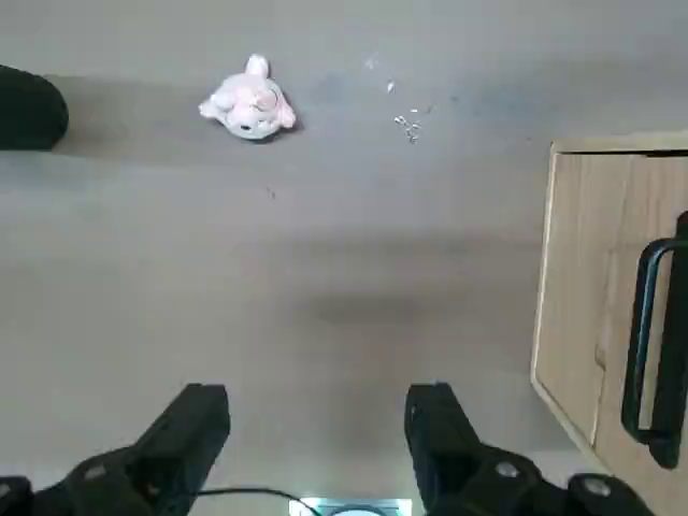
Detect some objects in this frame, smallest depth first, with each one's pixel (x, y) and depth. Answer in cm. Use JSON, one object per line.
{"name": "wooden cabinet", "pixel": [608, 199], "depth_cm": 41.0}
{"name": "pink plush toy", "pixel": [249, 103], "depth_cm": 45.0}

